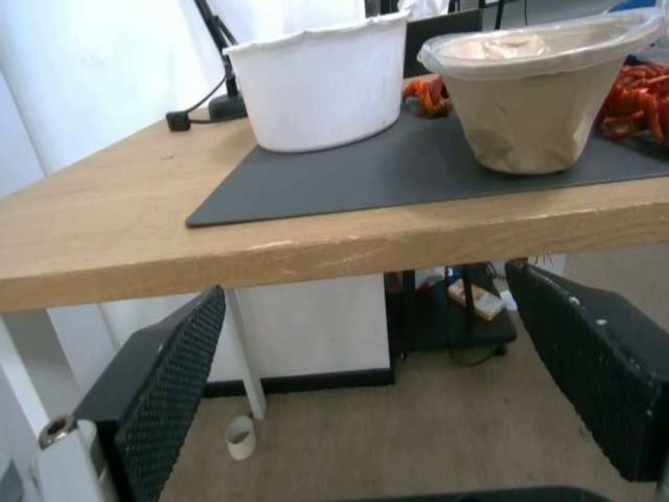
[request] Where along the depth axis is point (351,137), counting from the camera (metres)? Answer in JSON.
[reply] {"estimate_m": 0.362}
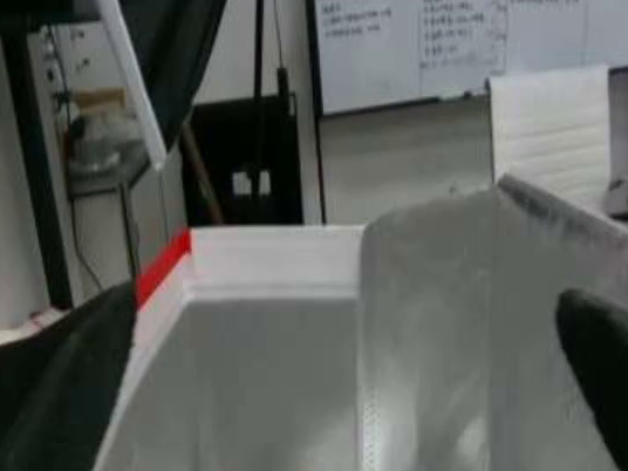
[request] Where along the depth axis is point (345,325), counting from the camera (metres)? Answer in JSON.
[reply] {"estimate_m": 0.348}
